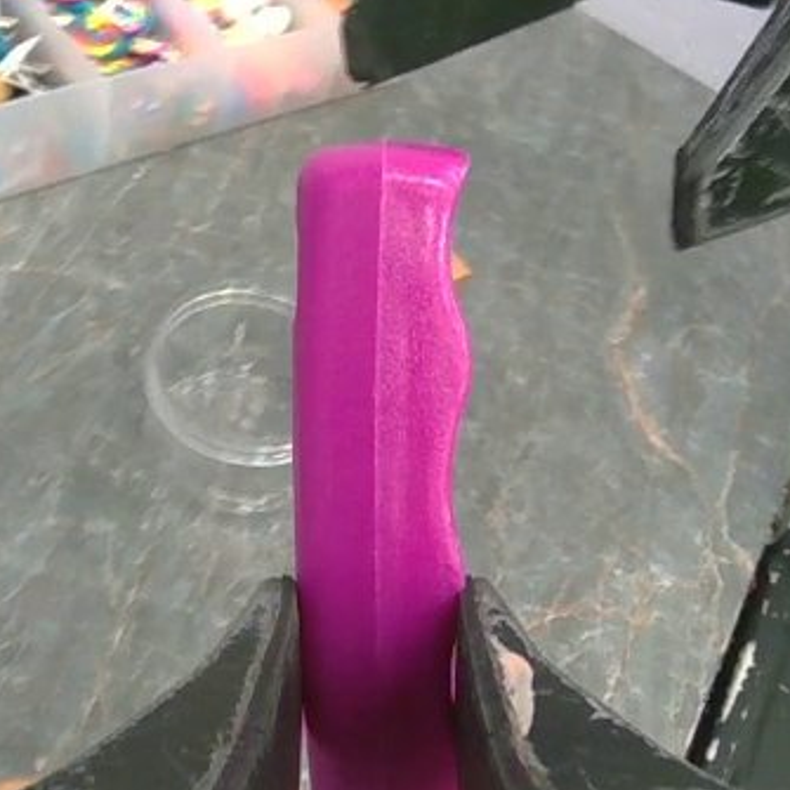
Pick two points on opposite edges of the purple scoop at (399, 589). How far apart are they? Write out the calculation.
Actual size ~ 2.1 cm
Edges: (300, 589), (461, 589)
Size in pixels = 461 - 300 = 161 px
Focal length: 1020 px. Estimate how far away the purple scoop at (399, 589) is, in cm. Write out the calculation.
Distance = focal length * actual size / size in pixels = 1020 * 2.1 / 161 = 13.3 cm
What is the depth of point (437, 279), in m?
0.13
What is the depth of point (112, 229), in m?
0.50
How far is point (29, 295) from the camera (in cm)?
46.3
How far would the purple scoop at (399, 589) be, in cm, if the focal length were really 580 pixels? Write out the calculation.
Distance = focal length * actual size / size in pixels = 580 * 2.1 / 161 = 7.6 cm
